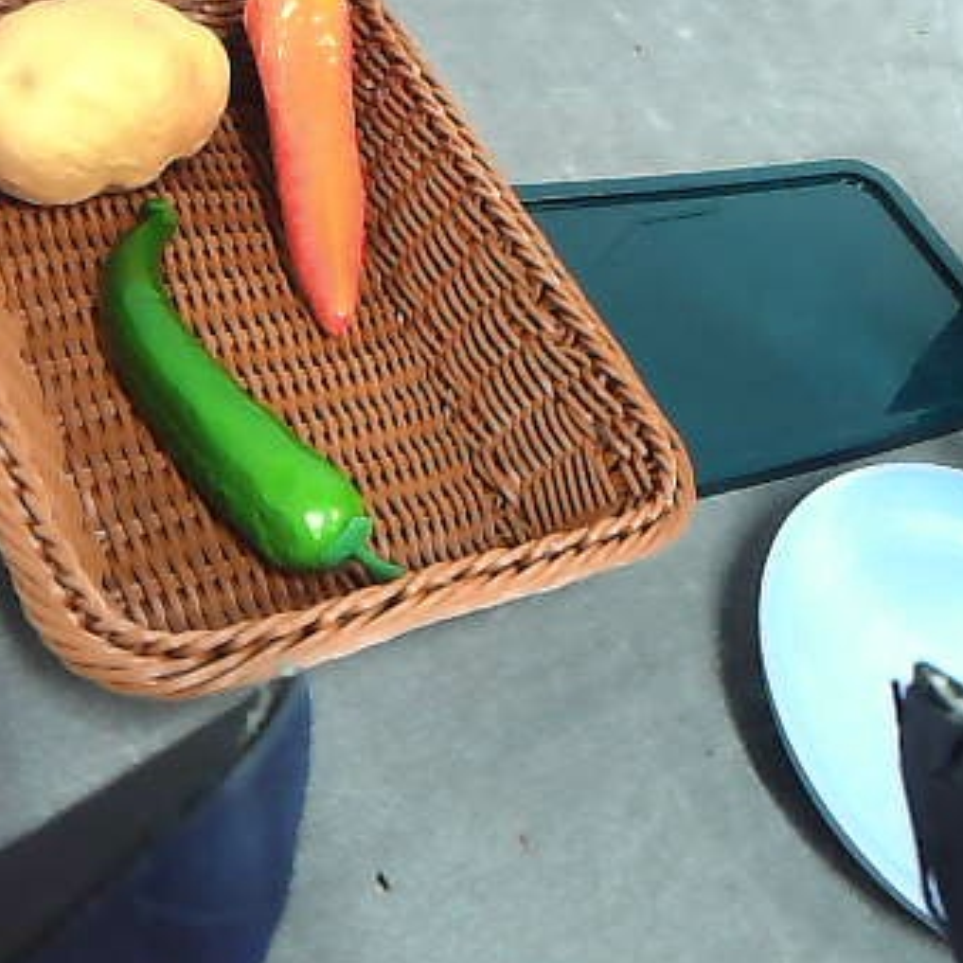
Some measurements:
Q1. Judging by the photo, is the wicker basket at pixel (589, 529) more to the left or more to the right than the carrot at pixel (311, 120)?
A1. right

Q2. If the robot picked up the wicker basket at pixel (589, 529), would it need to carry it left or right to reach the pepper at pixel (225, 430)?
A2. left

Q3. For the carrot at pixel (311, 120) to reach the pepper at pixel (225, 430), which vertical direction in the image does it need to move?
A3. down

